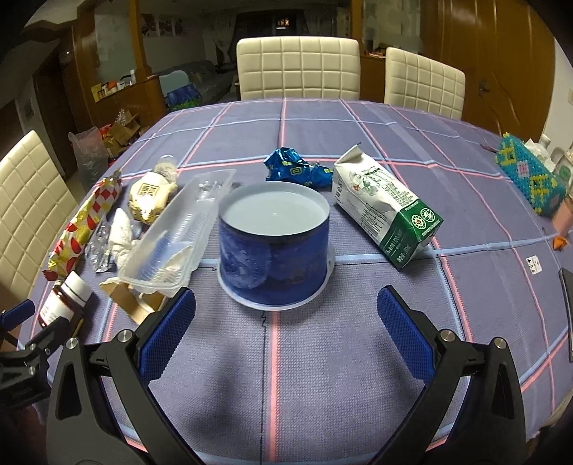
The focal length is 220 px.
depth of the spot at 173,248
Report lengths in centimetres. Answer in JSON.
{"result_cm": 16.5}

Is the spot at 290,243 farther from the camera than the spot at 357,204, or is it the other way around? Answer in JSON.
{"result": "spot at 357,204"}

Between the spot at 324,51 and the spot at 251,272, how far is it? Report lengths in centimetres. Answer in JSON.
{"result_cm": 72.0}

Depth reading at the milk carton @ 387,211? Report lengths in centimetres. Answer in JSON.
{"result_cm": 15.6}

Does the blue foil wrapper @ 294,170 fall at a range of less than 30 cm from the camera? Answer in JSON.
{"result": true}

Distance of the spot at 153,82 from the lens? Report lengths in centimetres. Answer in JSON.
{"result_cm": 152.3}

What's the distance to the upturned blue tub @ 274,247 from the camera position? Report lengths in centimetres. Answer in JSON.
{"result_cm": 11.2}

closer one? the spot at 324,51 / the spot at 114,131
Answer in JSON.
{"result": "spot at 324,51"}

